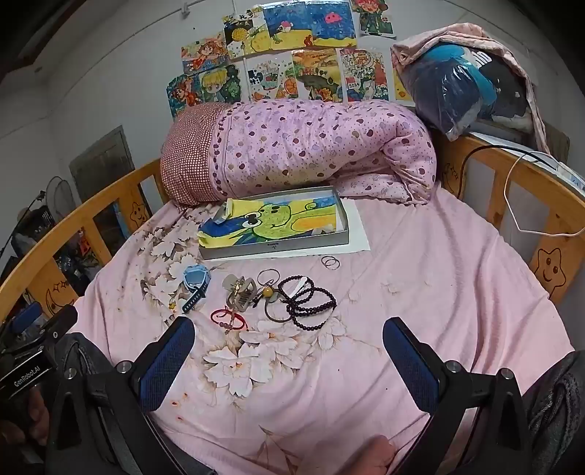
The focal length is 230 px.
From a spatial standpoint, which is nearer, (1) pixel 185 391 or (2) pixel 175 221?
(1) pixel 185 391

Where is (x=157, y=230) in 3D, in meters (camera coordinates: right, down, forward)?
(-0.366, -0.055, 0.542)

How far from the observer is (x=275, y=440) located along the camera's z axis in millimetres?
191

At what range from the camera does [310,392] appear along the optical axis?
23.3 centimetres

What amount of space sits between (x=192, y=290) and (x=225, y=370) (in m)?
0.166

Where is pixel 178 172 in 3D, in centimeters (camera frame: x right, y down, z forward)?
(-30.5, -21.5, 53.6)

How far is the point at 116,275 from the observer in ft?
1.361

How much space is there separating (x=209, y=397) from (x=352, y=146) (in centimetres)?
51.5

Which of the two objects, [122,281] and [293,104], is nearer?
[122,281]

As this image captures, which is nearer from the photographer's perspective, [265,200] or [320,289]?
[320,289]

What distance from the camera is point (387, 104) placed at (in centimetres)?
41.3

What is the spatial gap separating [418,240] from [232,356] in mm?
389

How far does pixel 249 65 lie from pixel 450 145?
73.8 cm

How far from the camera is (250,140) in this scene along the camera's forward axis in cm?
49.1

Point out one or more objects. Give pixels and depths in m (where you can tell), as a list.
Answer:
- blue watch (195,279): 0.381 m
- shallow grey box (277,248): 0.427 m
- white cable (519,229)
- rolled pink quilt (310,147): 0.451 m
- red string bracelet (228,318)

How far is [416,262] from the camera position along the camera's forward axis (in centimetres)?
35.3

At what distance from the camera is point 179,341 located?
3.50 inches

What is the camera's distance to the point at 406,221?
0.439m
